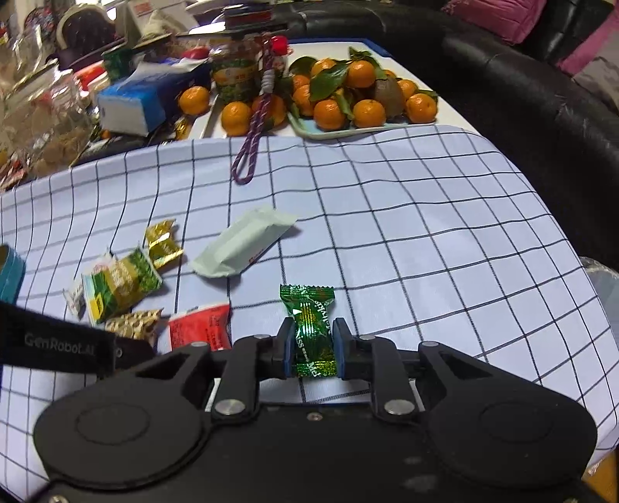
Q1. Looking from the camera, how much further away is the green foil candy at 312,329 than point 191,388?
A1. 8 centimetres.

Q2. Judging by depth only, is point 241,254 nearer to the viewer than point 103,343?
A2. Nope.

Q3. From this vantage point, how far off is point 375,271?
A3. 21 centimetres.

